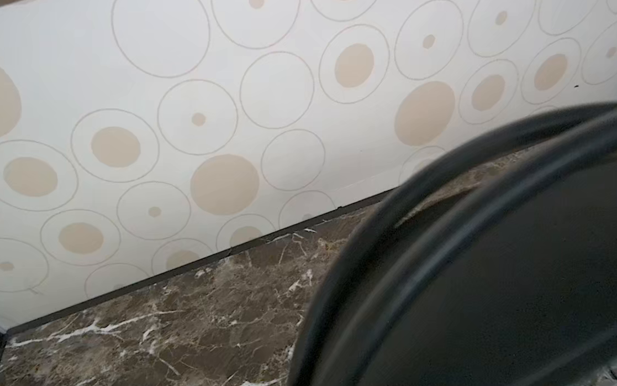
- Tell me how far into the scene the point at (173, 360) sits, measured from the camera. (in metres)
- About 0.484 metres from the camera.
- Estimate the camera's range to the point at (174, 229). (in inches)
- I'd estimate 23.0 inches.
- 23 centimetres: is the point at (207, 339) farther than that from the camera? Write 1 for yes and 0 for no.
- 1
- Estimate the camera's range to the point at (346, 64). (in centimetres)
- Roughly 51.2 centimetres.
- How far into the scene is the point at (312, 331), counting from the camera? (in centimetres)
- 8.2 centimetres, roughly.
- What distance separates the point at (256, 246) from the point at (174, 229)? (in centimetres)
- About 13.2 centimetres apart.
